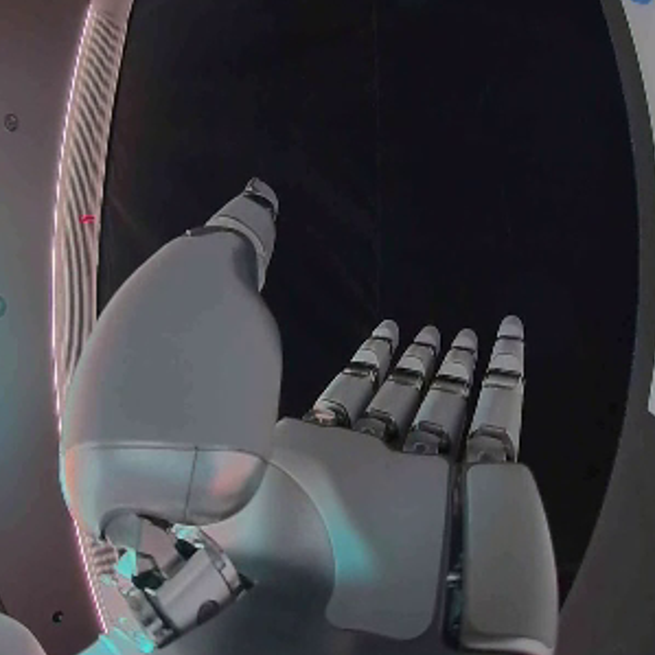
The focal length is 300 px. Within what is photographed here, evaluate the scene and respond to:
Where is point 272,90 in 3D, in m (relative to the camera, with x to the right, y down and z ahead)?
(-0.120, -0.429, 0.572)

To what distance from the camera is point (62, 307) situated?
894 millimetres

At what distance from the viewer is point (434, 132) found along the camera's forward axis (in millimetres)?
447

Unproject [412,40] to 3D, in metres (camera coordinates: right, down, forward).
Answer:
(0.175, -0.417, 0.432)

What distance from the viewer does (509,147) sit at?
1.309 feet

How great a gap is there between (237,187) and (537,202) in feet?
2.057

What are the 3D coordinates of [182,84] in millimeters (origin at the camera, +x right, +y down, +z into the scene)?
(-445, -590, 704)

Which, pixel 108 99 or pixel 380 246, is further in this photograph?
pixel 108 99

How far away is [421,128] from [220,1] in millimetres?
711

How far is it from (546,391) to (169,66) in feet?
4.007

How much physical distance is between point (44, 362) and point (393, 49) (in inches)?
56.74

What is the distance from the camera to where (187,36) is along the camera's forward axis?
68.1cm

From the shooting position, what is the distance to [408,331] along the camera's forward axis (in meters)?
0.516

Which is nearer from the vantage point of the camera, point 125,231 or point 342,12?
point 342,12

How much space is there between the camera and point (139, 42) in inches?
31.96

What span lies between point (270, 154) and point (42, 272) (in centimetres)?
102.1

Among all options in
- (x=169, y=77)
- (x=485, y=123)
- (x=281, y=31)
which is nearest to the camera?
(x=485, y=123)

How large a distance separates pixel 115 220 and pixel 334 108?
94.2 centimetres

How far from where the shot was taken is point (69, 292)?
0.912 metres

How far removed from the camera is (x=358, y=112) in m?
0.500

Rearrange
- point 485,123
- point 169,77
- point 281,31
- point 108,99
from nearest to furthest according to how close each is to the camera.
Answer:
point 485,123 → point 281,31 → point 169,77 → point 108,99

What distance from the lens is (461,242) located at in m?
0.457
